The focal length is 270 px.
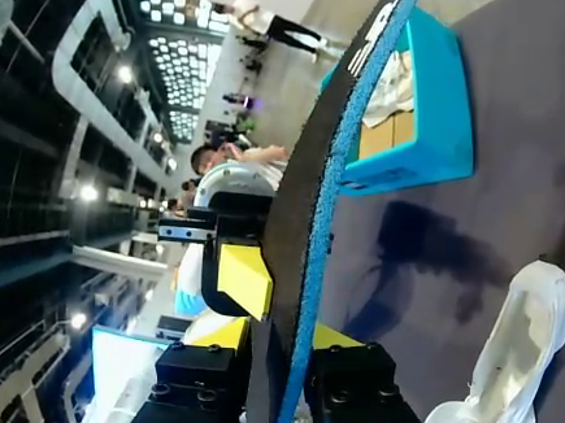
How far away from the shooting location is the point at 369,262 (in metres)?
0.575

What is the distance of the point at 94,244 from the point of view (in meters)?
5.829

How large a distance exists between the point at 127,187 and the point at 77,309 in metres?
3.582

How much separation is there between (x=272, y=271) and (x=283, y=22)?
4.158 m

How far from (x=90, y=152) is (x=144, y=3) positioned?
13.180 feet

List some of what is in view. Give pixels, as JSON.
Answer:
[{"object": "shoe", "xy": [505, 369]}, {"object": "insole", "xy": [346, 144]}]

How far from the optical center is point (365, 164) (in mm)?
423

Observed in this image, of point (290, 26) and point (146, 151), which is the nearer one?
point (290, 26)

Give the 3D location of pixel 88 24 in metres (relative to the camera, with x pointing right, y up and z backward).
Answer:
(-4.024, 4.006, -3.619)

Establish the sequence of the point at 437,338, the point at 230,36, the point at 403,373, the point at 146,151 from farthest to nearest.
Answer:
1. the point at 146,151
2. the point at 230,36
3. the point at 403,373
4. the point at 437,338

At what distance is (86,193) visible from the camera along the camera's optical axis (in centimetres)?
536.7

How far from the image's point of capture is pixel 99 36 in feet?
13.648

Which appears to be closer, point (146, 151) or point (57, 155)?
point (57, 155)

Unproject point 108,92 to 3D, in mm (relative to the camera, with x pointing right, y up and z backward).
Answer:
(-4255, 2968, -5278)

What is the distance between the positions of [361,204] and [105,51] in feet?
22.927

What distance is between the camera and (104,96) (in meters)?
5.172

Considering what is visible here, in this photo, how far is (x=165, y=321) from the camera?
14.779ft

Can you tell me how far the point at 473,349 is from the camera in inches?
10.82
